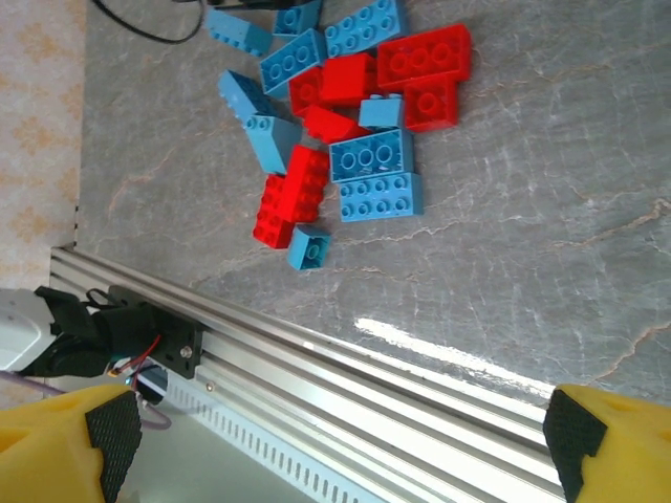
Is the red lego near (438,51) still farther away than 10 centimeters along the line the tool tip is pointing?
Yep.
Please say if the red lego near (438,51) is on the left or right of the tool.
Right.
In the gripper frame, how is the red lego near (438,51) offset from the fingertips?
Right: 6.8 centimeters; up: 7.1 centimeters; forward: 24.5 centimeters.
